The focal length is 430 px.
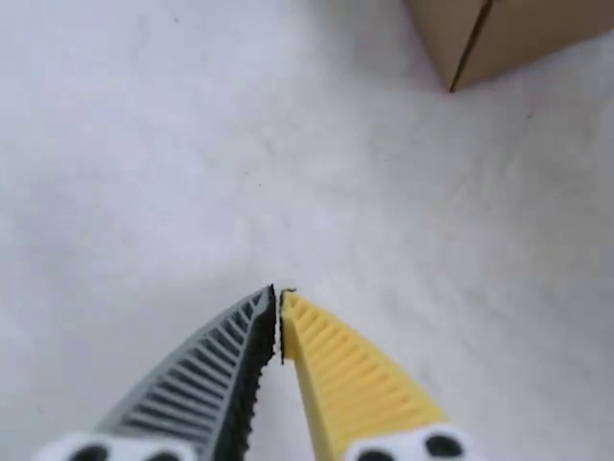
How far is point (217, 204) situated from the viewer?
0.16 m

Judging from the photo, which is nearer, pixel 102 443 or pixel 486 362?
pixel 102 443

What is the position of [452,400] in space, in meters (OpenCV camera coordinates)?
(0.045, 0.053, 0.137)

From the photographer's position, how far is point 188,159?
16.3 cm

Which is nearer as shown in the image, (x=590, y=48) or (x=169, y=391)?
(x=169, y=391)

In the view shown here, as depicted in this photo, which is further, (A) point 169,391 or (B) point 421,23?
(B) point 421,23

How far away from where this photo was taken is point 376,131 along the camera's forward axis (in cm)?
15.4

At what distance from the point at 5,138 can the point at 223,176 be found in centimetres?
9.6

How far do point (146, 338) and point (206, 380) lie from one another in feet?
0.24

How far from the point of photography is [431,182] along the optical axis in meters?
0.15

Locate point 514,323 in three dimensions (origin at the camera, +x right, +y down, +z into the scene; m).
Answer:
(0.064, 0.029, 0.137)

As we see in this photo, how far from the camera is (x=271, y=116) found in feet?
0.53

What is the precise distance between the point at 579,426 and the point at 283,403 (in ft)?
0.30

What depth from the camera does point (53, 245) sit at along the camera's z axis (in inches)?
6.57

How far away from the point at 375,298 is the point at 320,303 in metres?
0.02

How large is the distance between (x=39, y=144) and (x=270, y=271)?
10.9cm

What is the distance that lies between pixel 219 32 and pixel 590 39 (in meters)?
0.13

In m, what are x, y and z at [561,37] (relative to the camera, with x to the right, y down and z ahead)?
(0.080, -0.061, 0.137)

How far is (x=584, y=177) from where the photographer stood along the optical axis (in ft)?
0.46

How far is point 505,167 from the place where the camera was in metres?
0.14

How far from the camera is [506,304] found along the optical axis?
0.14 meters
